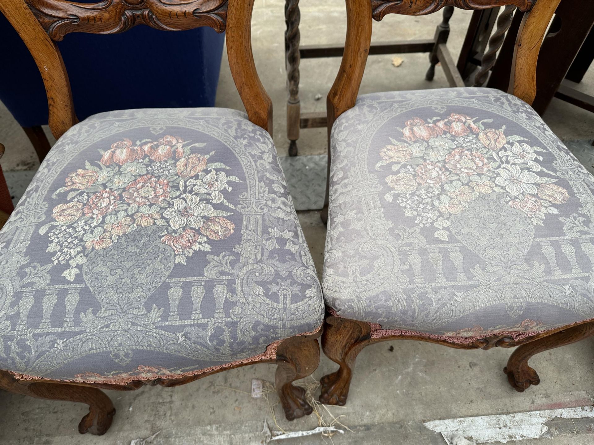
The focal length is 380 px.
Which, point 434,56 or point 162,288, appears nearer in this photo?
point 162,288

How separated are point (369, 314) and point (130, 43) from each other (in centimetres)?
103

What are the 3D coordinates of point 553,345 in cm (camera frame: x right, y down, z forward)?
(54, 26, 81)

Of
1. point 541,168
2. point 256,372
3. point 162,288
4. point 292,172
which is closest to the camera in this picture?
point 162,288

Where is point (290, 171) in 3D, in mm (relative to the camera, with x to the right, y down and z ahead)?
(-27, -194, 1465)

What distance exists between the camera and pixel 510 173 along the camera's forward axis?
0.70 metres

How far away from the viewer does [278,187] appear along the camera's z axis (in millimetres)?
728

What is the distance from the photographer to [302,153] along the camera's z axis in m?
1.55

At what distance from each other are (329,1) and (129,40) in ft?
5.73

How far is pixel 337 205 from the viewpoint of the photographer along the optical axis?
0.70 meters

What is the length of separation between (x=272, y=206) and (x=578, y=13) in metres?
1.16

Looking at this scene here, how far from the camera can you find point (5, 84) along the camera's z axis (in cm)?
111

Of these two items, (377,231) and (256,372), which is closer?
(377,231)

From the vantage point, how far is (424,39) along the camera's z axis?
194 cm

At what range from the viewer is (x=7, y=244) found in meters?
0.62

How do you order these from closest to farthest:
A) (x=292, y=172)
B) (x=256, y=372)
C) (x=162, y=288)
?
(x=162, y=288)
(x=256, y=372)
(x=292, y=172)

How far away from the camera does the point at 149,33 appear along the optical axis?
111cm

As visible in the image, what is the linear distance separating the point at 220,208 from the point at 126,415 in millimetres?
644

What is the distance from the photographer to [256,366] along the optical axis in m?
1.03

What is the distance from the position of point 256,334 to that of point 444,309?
289 mm

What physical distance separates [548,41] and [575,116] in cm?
57

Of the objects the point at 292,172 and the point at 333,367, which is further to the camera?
the point at 292,172

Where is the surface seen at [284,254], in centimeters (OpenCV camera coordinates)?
(-2, 5, 62)
